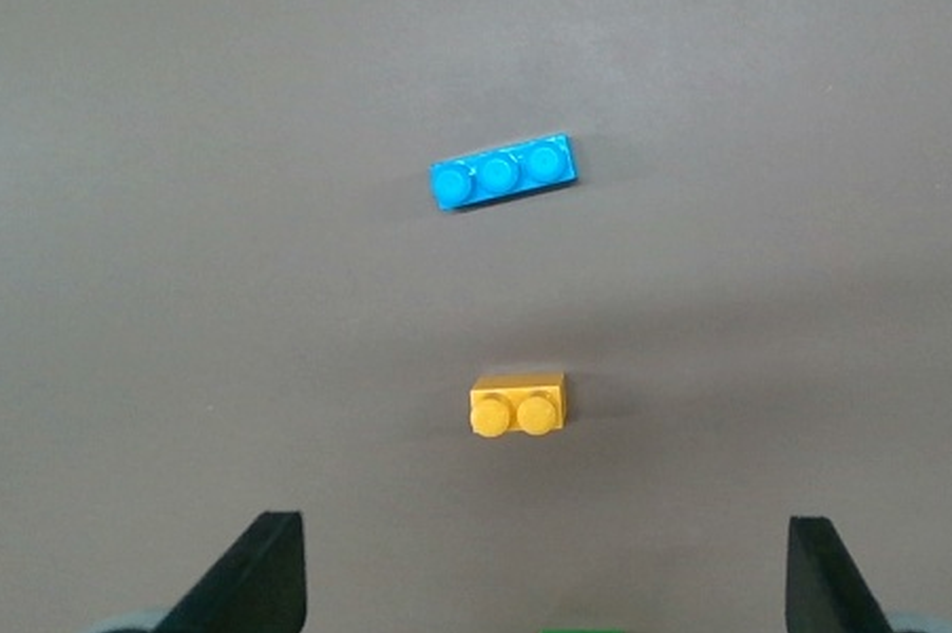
### In gripper-forward terms, how far away is the yellow block from the tips? Tell me briefly.
0.388 metres more.

### Given the gripper's current pointing direction, how far ahead of the fingertips is the blue three-stud brick? Tell me briefly.
Approximately 0.389 metres.

### The blue three-stud brick is the target. How far do I shift sideways and vertically to align? Reply in plain English.
Needs 0.043 metres to the left and 0.066 metres up to point at the blue three-stud brick.

### Measure the sideways offset of the yellow block from the jaws. Answer in a sentence.
It's 0.055 metres to the left.

